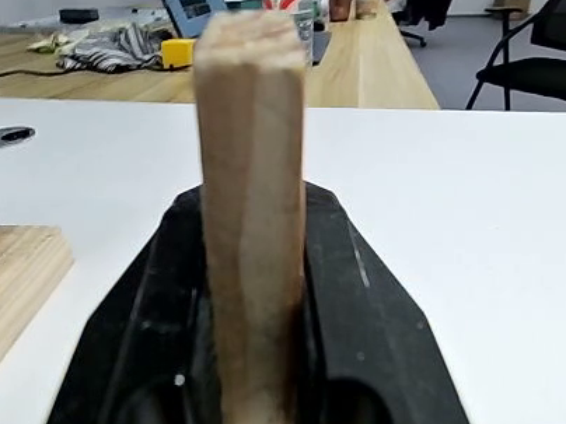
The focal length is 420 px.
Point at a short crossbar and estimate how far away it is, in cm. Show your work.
Pixel: (250, 192)
Endpoints: (206, 255), (303, 255)
Apparent size = 303 - 206 = 97 px
True size ≈ 1.3 cm
Depth = focal length · true size / apparent size = 420 · 1.3 / 97 = 5.6 cm
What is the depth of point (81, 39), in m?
0.732
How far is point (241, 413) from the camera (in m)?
0.069
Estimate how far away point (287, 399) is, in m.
0.068
